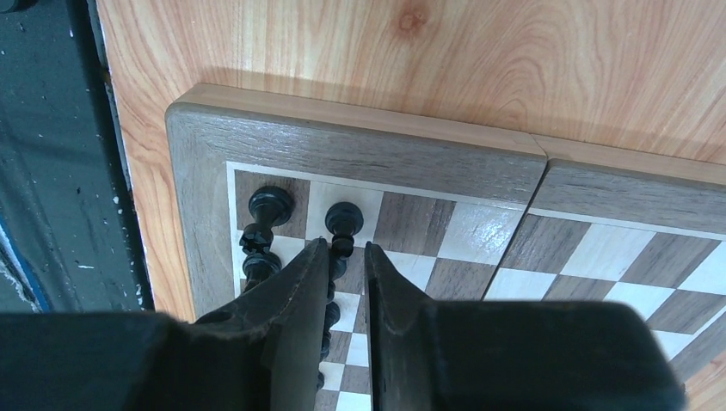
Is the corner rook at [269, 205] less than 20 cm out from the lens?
yes
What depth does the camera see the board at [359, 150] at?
13.8 cm
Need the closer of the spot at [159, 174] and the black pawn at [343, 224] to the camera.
the black pawn at [343, 224]
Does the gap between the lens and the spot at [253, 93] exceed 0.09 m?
yes
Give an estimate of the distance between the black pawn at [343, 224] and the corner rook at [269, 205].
3.0 cm
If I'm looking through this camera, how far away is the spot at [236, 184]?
14.8 cm
